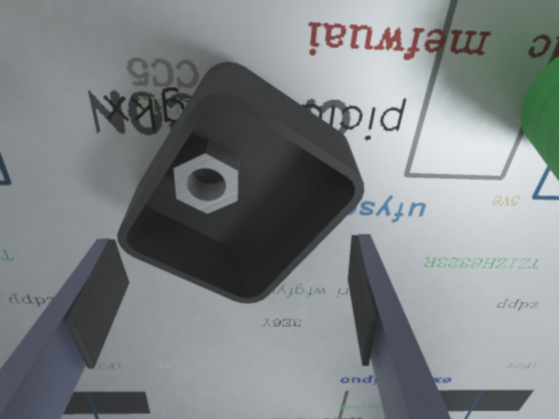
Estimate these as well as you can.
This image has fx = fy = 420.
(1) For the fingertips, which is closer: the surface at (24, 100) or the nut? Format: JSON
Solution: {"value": "nut"}
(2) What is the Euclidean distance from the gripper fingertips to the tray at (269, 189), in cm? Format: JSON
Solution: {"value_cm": 9.8}
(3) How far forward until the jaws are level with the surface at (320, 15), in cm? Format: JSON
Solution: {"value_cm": 9.6}
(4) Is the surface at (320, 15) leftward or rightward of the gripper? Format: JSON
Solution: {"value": "right"}
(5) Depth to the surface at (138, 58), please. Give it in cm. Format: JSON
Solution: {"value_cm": 19.9}
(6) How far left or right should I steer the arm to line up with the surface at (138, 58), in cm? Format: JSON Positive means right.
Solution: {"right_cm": -5.2}
